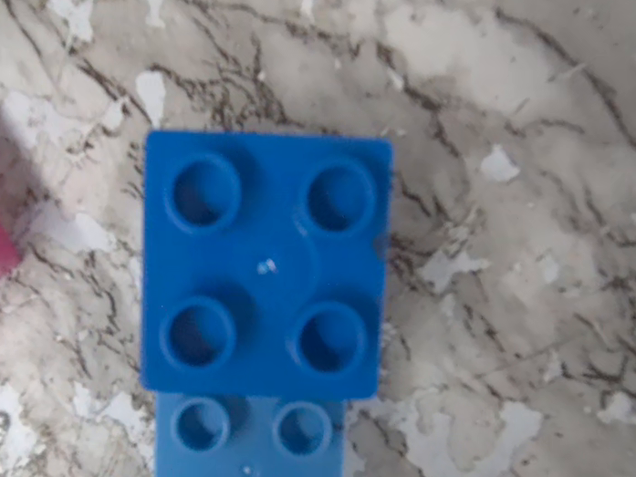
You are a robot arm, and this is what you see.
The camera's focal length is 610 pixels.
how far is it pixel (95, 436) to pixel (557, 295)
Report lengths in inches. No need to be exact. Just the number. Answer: 4
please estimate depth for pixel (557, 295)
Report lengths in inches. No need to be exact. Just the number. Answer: 5
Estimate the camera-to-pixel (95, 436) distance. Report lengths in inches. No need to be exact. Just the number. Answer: 4
